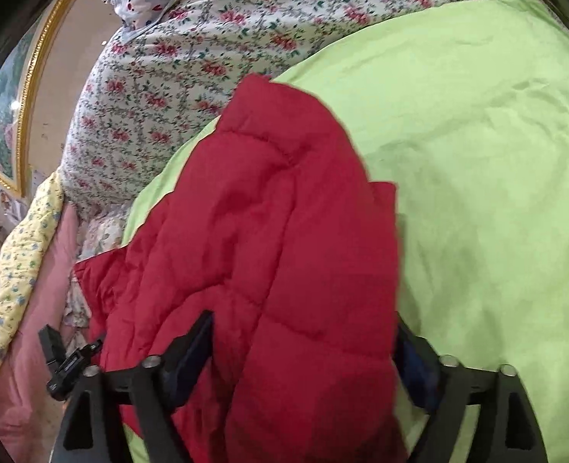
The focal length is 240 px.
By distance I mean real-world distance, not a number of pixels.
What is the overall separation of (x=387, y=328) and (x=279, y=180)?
8.8 cm

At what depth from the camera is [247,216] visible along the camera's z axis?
121 millimetres

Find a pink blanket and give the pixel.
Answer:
(29,350)

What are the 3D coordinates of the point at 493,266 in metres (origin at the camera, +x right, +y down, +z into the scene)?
(0.124, 0.018, 0.098)

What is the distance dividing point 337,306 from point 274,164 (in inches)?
3.17

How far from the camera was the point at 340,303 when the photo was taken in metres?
0.08

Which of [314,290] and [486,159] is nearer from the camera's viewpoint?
[314,290]

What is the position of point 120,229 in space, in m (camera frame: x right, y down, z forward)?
(-0.531, -0.017, 0.626)

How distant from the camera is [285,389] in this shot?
0.253 feet

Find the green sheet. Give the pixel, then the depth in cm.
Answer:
(485, 177), 12.1 cm

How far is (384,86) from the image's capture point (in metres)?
0.23

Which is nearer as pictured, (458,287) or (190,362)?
(190,362)

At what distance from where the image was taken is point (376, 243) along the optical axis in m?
0.09

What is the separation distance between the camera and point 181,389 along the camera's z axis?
64 mm

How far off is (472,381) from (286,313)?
0.08m

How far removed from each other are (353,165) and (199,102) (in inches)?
17.96

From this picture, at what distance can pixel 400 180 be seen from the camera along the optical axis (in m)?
0.17

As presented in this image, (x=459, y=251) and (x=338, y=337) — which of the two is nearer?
(x=338, y=337)

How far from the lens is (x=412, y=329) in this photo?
12.0cm
